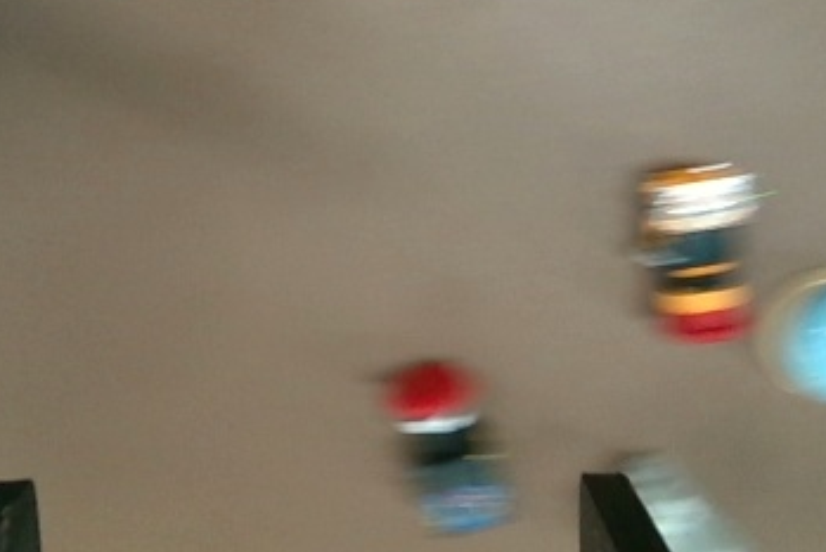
the red-capped button near (441,437) left or right of hand	Right.
fingertips to the red-capped button near (441,437) along approach axis	26.5 cm.
